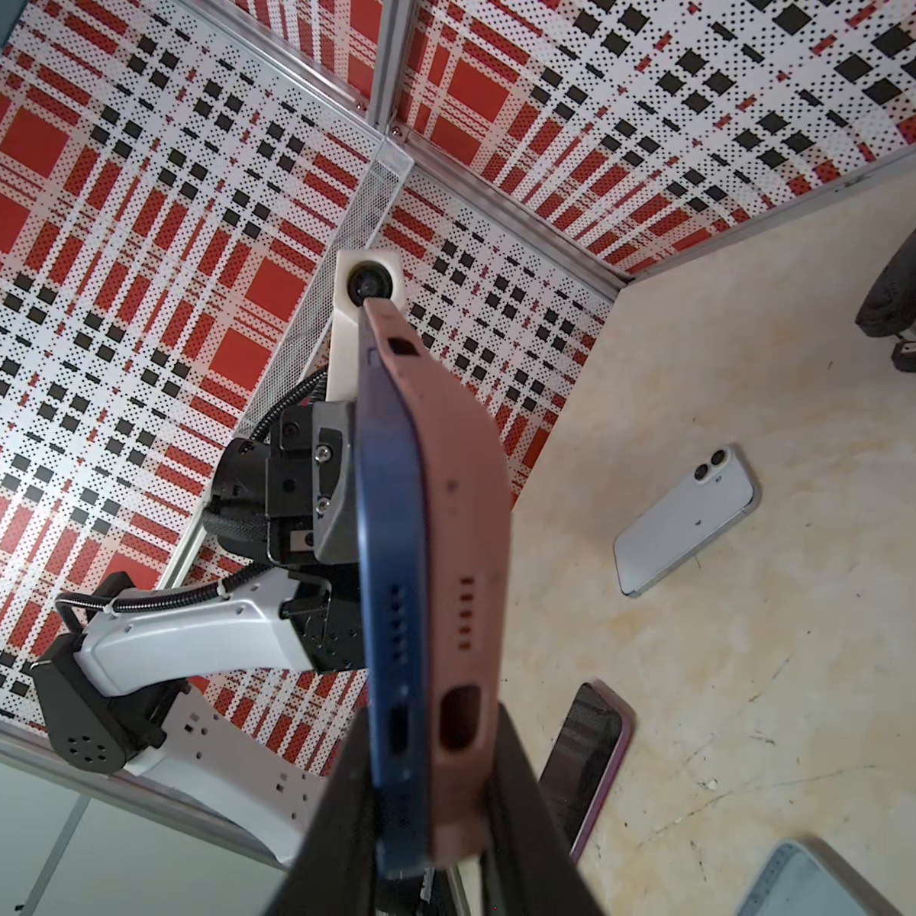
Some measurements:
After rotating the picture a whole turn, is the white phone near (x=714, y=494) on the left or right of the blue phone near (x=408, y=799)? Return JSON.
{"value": "right"}
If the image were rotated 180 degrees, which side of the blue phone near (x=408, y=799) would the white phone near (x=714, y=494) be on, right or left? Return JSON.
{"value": "left"}
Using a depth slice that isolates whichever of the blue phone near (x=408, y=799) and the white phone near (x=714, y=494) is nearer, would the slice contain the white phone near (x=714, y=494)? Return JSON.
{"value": "no"}
